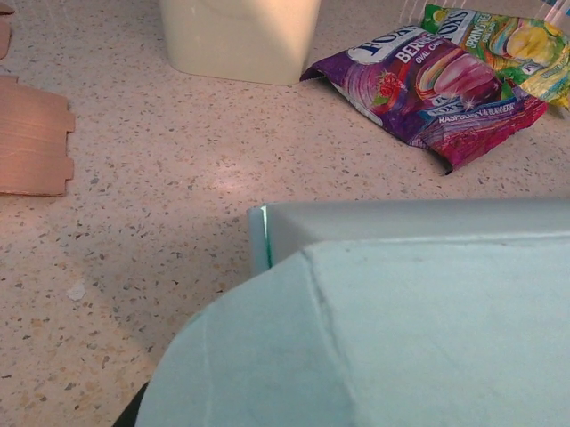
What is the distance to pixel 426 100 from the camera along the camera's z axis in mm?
263

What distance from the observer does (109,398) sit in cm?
13.1

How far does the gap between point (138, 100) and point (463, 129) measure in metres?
0.231

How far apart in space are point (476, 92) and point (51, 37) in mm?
350

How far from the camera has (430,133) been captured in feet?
0.805

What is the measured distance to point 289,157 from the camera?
0.234 m

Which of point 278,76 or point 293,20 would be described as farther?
point 278,76

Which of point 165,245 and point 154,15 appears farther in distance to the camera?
point 154,15

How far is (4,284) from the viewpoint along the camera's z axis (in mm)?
154

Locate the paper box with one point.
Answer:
(427, 338)

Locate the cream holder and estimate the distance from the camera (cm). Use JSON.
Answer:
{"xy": [239, 36], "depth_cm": 25.9}

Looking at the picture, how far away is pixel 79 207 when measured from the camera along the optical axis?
0.186 metres

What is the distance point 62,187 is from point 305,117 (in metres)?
0.168

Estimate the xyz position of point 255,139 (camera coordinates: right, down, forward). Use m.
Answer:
(-0.021, -0.051, 0.242)

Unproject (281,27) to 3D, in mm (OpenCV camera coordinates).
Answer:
(-2, -137, 254)

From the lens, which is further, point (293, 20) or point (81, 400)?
point (293, 20)

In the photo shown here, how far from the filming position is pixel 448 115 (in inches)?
9.41

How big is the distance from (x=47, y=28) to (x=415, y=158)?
0.336 metres

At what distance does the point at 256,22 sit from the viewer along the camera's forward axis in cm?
25.1
